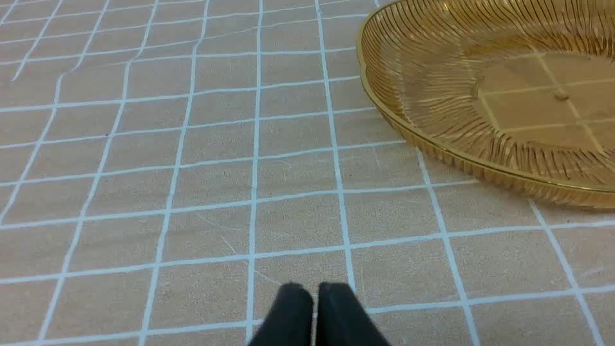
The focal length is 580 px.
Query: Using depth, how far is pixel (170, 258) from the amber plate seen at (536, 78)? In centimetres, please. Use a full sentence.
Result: The distance separating pixel (170, 258) and the amber plate seen at (536, 78) is roughly 25.3 centimetres.
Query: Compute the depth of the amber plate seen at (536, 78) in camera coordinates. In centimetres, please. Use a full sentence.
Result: The scene depth at the amber plate seen at (536, 78) is 37.5 centimetres.
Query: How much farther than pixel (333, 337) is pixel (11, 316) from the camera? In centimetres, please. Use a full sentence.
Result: In this image, pixel (11, 316) is behind pixel (333, 337) by roughly 17.9 centimetres.
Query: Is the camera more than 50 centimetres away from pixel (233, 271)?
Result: No.
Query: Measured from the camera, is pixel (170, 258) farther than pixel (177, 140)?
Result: No.
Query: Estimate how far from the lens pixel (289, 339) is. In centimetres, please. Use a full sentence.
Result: Pixel (289, 339) appears at a camera distance of 9.0 centimetres.
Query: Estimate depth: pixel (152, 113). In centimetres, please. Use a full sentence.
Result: The distance from the camera to pixel (152, 113) comes out to 39.0 centimetres.
